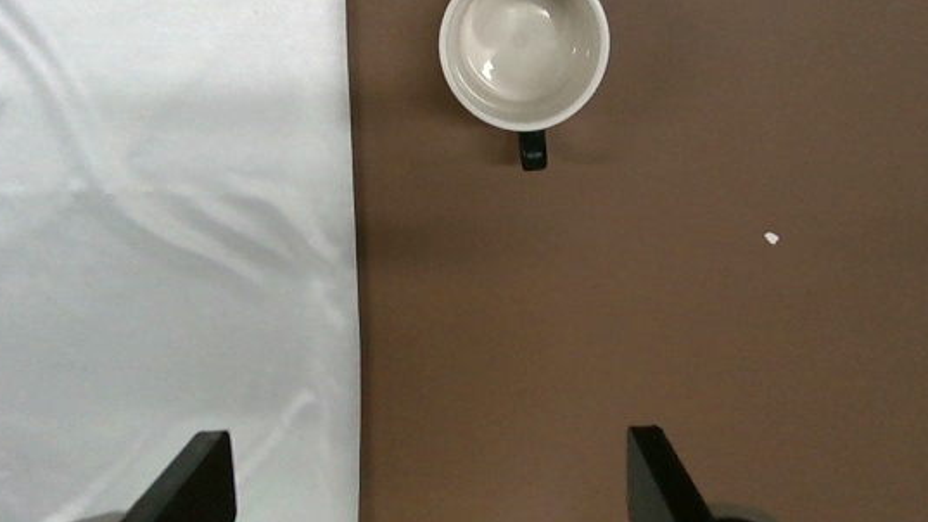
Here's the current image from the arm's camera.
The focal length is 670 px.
Query: The cloth located at x=139, y=261: left or right of the hand?
[A] left
[B] right
Result: [A]
Query: Is the cup located at x=524, y=44 sitting left or right of the fingertips?
[A] right
[B] left
Result: [A]
Query: Would a 500 mm advance of the TCP along its approach vector fall short of the cloth located at x=139, y=261?
[A] Yes
[B] No
Result: [B]
Query: How far back from the lens is the cup located at x=524, y=44?
[A] 455 mm
[B] 1725 mm
[C] 886 mm
Result: [A]
